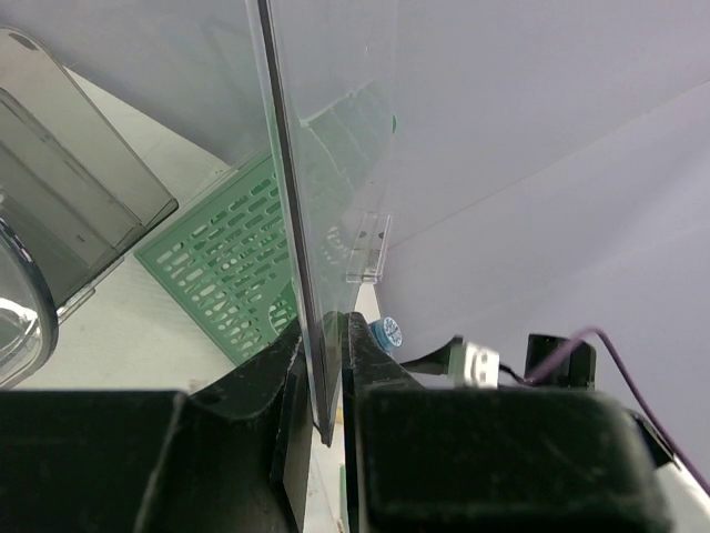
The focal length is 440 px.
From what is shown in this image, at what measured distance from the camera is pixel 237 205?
17.78 inches

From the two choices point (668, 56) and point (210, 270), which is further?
point (668, 56)

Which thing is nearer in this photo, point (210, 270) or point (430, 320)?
point (210, 270)

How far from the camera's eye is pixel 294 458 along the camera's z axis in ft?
0.305

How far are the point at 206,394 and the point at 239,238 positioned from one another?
410mm

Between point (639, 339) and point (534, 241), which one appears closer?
point (639, 339)

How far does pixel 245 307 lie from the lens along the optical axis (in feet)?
1.696

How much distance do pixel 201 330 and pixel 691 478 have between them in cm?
54.3

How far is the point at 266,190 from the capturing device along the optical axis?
43.6cm

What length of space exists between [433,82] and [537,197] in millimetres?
367

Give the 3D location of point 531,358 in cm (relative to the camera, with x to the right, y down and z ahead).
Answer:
(21.3, 10.0, 49.7)

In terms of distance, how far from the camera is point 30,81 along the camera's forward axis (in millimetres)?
504

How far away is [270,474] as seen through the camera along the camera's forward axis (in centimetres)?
6.9

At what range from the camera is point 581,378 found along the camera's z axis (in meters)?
0.472

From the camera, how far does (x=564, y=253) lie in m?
0.838

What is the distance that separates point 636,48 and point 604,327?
458mm

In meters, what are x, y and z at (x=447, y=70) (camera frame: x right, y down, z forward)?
(0.157, -0.310, 0.671)
